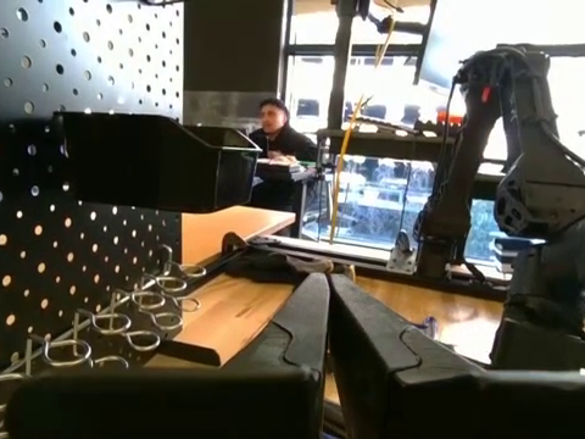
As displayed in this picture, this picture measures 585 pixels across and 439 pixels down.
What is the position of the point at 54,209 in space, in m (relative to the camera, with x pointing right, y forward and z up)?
(-0.161, 0.259, 0.007)

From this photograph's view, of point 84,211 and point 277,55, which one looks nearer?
point 84,211

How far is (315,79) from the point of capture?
3558 millimetres

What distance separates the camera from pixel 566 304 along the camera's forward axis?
32.3 centimetres

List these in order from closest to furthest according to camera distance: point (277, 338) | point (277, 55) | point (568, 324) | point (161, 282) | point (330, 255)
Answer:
point (277, 338) < point (568, 324) < point (161, 282) < point (330, 255) < point (277, 55)

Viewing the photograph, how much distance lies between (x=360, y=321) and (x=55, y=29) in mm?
271

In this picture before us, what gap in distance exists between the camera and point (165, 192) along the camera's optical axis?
8.90 inches

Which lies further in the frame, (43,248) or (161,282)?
(161,282)

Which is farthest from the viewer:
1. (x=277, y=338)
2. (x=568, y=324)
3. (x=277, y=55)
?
(x=277, y=55)

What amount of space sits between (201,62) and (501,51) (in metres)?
3.51

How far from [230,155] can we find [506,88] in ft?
1.24

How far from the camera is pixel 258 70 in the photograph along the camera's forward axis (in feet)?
11.55

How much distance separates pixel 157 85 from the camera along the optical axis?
362 millimetres

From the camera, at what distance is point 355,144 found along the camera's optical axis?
1.13m

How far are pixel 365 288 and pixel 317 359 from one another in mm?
684

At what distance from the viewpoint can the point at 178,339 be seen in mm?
489

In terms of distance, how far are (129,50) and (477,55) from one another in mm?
444

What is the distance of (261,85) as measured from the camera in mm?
3534

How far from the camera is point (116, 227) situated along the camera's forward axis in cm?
32.9

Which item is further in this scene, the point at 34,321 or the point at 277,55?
the point at 277,55

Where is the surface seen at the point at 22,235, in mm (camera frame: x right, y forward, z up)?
(-167, 237, -10)

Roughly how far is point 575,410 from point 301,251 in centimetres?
84.2

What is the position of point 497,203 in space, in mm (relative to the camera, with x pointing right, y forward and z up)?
(203, 395, 16)
